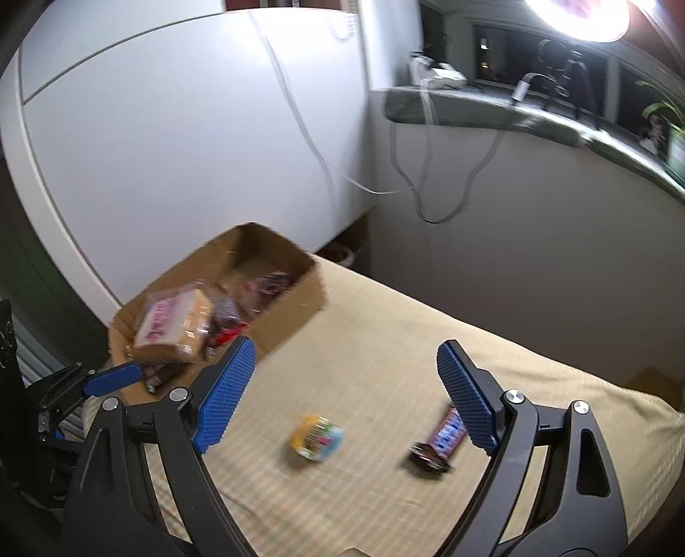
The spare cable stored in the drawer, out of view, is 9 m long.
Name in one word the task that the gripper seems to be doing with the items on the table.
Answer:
Sorting
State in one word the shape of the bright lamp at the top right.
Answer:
Round
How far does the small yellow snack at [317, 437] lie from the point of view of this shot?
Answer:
about 188 mm
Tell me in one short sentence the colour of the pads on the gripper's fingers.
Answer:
The pads on the gripper's fingers are blue.
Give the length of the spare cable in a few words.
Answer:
9 m long
